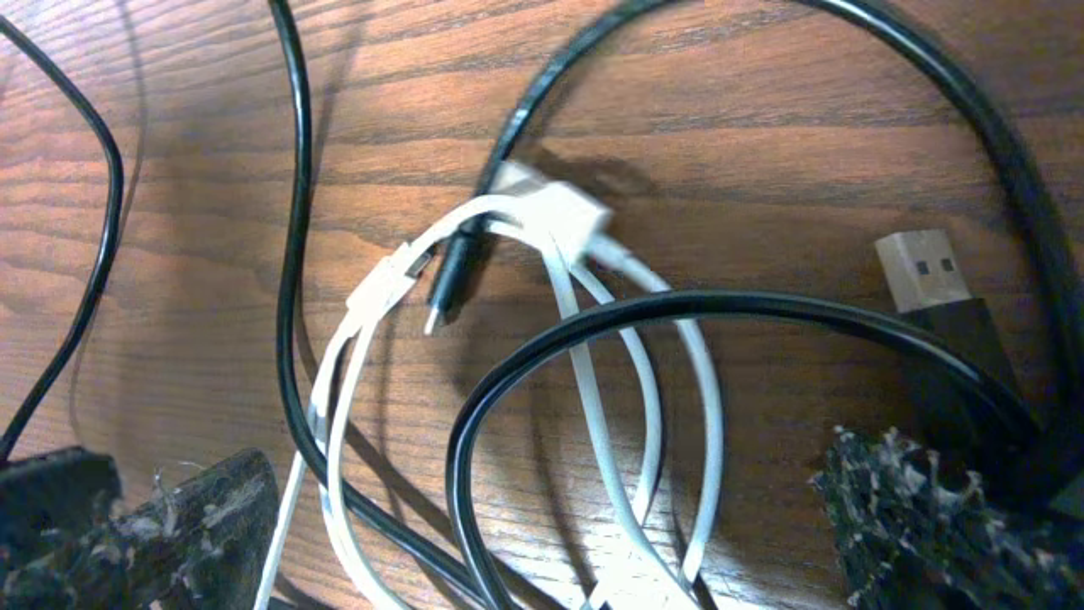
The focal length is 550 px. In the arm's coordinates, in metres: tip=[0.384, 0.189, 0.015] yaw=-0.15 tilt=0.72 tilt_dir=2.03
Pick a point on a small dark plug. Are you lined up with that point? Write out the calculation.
Small dark plug: at (453, 266)
Where the gripper would land, going straight down: (587, 482)
Gap right in the picture: about -0.033 m
Gap up in the picture: about 0.049 m
Picture right, in the arm's axes = (cos(yaw), sin(yaw)) = (cos(-0.15), sin(-0.15)) = (0.989, -0.149)
Picture up, in the arm's axes = (-sin(yaw), cos(yaw)) = (0.149, 0.989)
Move = gap right * picture right + gap up * picture up = -0.033 * (0.989, -0.149) + 0.049 * (0.149, 0.989) = (-0.025, 0.053) m
Goal = tip + move = (0.384, 0.189) + (-0.025, 0.053) = (0.359, 0.242) m
Distance to move = sqrt((-0.025)^2 + 0.053^2) = 0.059 m
Lined up (within 0.02 m)? 0.059 >= 0.02, so no
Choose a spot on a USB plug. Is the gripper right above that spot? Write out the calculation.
USB plug: at (930, 270)
Where the gripper would land, going straight down: (587, 482)
Gap right in the picture: about 0.063 m
Gap up in the picture: about 0.040 m
Picture right, in the arm's axes = (cos(yaw), sin(yaw)) = (cos(-0.15), sin(-0.15)) = (0.989, -0.149)
Picture up, in the arm's axes = (-sin(yaw), cos(yaw)) = (0.149, 0.989)
Move = gap right * picture right + gap up * picture up = 0.063 * (0.989, -0.149) + 0.040 * (0.149, 0.989) = (0.068, 0.030) m
Goal = tip + move = (0.384, 0.189) + (0.068, 0.030) = (0.452, 0.219) m
Distance to move = sqrt(0.068^2 + 0.030^2) = 0.074 m
Lined up (within 0.02 m)? 0.074 >= 0.02, so no
